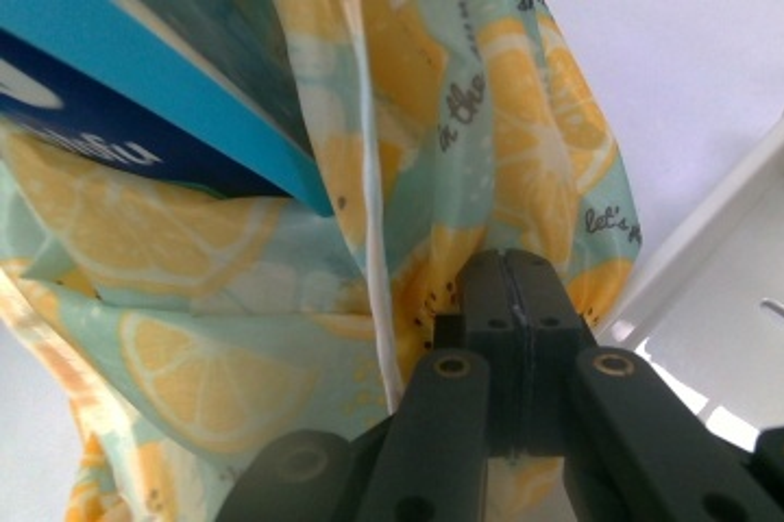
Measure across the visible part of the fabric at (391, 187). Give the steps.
True span: about 16.5 cm
Edges: (39, 358), (588, 93)
Span in pixels = sqrt((588 - 39)^2 + (358 - 93)^2) = 610 px
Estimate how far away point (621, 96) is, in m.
0.19
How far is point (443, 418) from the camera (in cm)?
6.0
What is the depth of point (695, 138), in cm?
17.0
